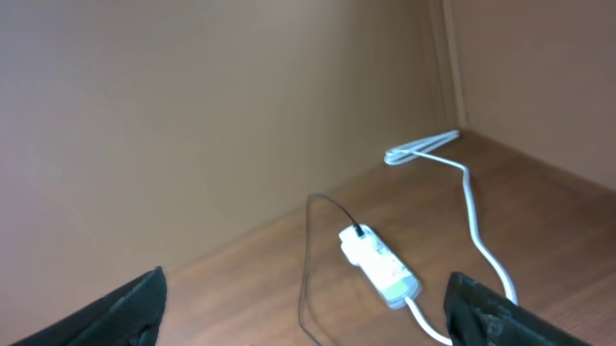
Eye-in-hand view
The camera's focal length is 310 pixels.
<question>Width across the white adapter, please. (in millimetres) Return JSON.</question>
<answer>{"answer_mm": 66}</answer>
<question>How far away from the viewer does the white adapter sit? (in millimetres) Return JSON.</question>
<answer>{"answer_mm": 605}</answer>
